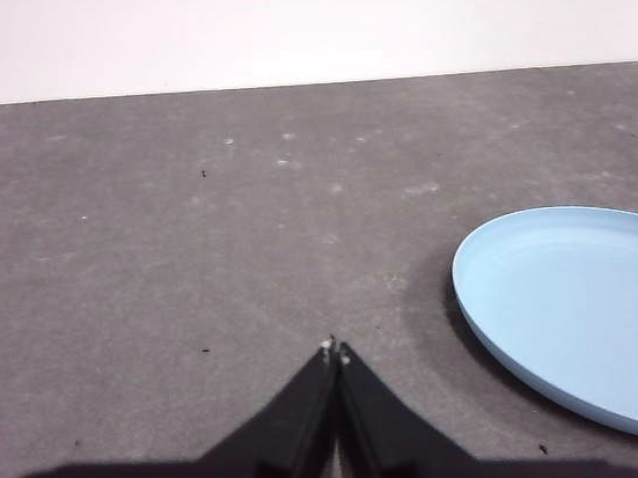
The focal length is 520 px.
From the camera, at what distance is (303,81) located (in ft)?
2.55

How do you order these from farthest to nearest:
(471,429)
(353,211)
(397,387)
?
(353,211)
(397,387)
(471,429)

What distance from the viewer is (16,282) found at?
14.31 inches

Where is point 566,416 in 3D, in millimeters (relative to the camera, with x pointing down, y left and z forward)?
(88, -123, 257)

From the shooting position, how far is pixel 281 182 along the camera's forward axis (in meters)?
0.49

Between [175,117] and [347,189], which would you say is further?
[175,117]

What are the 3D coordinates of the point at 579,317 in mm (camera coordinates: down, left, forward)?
(48, -157, 313)

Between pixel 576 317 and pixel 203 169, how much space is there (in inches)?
14.12

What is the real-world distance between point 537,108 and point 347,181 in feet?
1.06

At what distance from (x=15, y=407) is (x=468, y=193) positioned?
14.61 inches

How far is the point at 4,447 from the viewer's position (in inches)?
9.88

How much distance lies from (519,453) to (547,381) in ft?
0.12

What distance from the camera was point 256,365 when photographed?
29.2 centimetres

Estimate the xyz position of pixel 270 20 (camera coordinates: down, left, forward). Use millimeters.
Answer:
(-296, 65, 726)

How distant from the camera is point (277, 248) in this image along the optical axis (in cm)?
39.6

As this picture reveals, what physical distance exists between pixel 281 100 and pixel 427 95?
0.20m

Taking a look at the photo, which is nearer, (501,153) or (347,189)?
(347,189)

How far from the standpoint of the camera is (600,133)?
58.8cm

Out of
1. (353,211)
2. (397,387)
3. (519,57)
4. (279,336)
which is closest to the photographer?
(397,387)

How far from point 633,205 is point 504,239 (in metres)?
0.16

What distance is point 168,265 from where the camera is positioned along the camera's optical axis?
1.241 feet

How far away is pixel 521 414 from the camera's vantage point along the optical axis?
25.9 centimetres

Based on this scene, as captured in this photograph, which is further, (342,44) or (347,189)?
(342,44)
